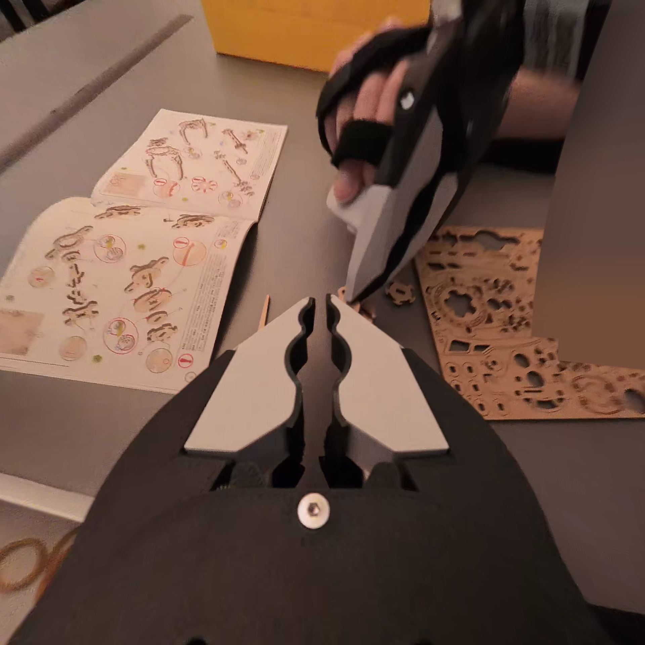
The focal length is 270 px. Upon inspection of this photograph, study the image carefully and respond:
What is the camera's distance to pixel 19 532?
0.400 ft

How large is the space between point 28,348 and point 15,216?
131 millimetres

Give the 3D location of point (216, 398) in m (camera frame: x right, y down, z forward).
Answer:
(-0.030, 0.022, 0.078)

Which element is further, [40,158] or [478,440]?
[40,158]

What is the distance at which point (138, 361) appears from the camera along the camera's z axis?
16.2 cm

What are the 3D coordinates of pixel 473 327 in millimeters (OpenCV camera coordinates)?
(108, 3, 193)

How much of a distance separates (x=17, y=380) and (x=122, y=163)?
202 millimetres

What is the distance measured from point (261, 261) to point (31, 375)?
6.04 inches

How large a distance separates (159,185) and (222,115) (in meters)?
0.137

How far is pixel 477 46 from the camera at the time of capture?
123 mm

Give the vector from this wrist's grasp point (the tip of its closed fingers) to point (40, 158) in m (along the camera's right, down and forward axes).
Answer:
(-0.258, -0.136, 0.096)

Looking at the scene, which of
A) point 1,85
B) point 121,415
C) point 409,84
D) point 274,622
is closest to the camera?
point 274,622

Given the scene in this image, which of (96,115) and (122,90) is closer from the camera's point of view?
(96,115)

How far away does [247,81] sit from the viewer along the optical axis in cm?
34.9

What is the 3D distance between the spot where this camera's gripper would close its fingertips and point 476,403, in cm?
11.6

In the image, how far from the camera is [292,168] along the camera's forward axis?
0.270 metres

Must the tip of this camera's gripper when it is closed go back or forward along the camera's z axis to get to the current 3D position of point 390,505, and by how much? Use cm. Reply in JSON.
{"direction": "back", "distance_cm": 10.2}

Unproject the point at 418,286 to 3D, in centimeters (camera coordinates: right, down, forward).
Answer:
(7.5, -2.8, 21.1)

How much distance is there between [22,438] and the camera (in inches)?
5.56

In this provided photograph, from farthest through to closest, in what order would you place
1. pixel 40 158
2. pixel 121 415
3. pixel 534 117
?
pixel 534 117 → pixel 40 158 → pixel 121 415

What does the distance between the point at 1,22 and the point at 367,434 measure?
146.44 inches

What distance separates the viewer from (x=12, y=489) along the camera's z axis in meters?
0.111

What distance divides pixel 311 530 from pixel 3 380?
0.208 meters

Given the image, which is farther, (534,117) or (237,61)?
(237,61)

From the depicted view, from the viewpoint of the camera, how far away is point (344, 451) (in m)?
0.074

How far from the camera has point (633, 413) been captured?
0.170 meters

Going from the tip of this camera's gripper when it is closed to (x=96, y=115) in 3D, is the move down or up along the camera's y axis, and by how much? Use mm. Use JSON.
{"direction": "up", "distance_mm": 207}
